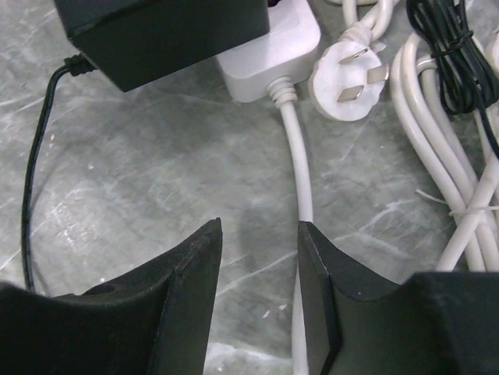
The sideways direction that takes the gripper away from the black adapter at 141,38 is right.
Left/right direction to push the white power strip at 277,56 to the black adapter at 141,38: left.
